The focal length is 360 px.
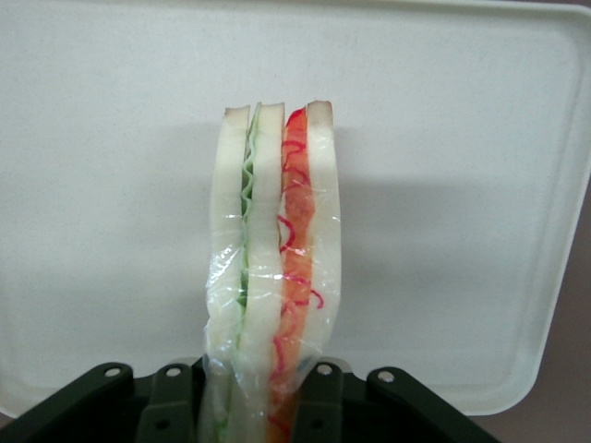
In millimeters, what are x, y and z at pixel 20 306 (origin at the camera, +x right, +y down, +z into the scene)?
(-175, 51, 225)

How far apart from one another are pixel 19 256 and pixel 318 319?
205mm

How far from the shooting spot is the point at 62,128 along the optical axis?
199mm

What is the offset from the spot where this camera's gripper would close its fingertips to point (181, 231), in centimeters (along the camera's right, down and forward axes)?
(-5.9, -4.9, 5.6)

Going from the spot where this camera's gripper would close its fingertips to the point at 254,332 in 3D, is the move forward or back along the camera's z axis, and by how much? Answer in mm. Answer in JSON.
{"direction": "back", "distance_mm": 54}

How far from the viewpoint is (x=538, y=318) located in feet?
0.822

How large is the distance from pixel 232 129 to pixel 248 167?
21 millimetres

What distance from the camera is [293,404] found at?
4.27 inches

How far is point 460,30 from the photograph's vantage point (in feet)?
0.648

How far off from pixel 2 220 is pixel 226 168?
0.172 m

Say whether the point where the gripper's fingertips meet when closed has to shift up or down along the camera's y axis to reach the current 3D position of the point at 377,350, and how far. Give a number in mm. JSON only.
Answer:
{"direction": "down", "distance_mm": 35}

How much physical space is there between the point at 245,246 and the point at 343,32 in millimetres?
142

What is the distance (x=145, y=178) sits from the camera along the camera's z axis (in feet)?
0.687

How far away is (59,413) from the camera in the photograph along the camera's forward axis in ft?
0.304

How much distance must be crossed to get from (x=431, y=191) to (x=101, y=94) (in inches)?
7.84

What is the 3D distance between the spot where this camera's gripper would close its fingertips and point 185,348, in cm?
10.5

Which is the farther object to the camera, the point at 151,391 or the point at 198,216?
the point at 198,216

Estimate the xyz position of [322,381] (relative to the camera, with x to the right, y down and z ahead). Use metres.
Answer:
(0.008, 0.048, 0.110)

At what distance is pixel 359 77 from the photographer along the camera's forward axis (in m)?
0.201

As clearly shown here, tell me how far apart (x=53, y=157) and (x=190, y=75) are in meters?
0.092

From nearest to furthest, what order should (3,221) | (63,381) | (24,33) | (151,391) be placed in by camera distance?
(151,391) < (24,33) < (3,221) < (63,381)

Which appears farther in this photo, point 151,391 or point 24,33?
point 24,33

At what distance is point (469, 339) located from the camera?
0.831 feet

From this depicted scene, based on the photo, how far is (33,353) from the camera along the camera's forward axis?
9.22 inches

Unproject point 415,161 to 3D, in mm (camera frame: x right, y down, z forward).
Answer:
(70, -39, 215)

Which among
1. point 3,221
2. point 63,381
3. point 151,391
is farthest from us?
point 63,381
